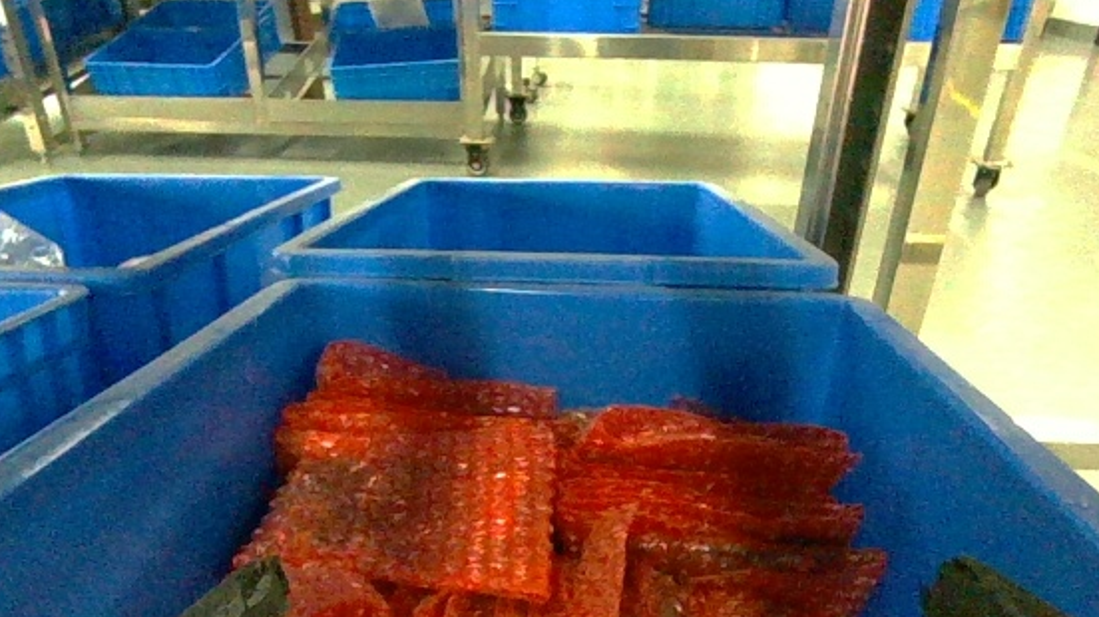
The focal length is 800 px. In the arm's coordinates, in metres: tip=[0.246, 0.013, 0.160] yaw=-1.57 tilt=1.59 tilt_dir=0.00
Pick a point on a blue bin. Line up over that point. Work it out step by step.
Blue bin: at (992, 446)
Where the gripper would land: below the image
Gap right in the image ≈ 0.157 m
Gap up in the image ≈ 0.169 m
Image right, in the arm's axes = (cos(yaw), sin(yaw)) = (cos(-1.57), sin(-1.57)) = (0.001, -1.000)
Image up, in the arm's axes = (-sin(yaw), cos(yaw)) = (1.000, 0.001)
Move = gap right × image right + gap up × image up = 0.157 × (0.001, -1.000) + 0.169 × (1.000, 0.001) = (0.169, -0.157) m
New position = tip + move = (0.246, 0.013) + (0.169, -0.157) = (0.415, -0.144) m
Distance to move = √(0.169² + (-0.157)²) = 0.231 m
Lined up before moving (within 0.02 m)? 0.231 ≥ 0.02, so no
